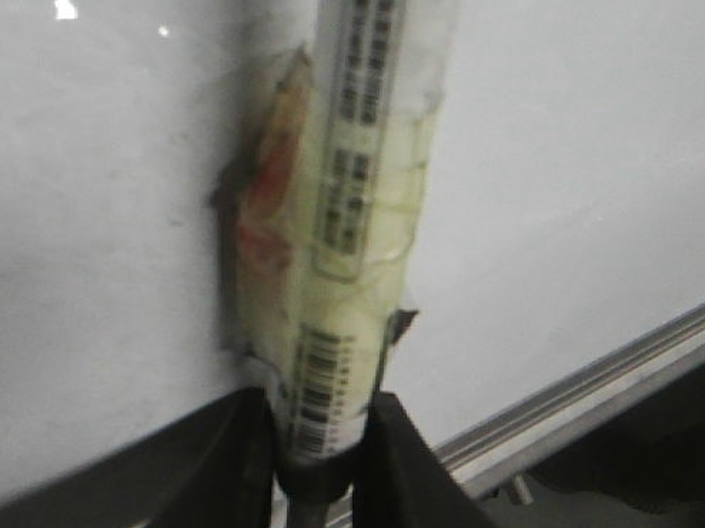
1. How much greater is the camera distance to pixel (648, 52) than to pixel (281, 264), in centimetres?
Approx. 4.7cm
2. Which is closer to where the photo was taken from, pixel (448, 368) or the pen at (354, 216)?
The pen at (354, 216)
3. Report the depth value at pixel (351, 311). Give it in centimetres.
Approx. 8.9cm
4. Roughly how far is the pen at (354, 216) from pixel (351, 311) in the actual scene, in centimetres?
Approx. 1.4cm
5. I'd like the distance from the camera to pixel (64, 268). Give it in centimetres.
Approx. 9.4cm
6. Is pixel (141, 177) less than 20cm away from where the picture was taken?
Yes
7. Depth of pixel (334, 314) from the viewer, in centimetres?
Approx. 9.0cm
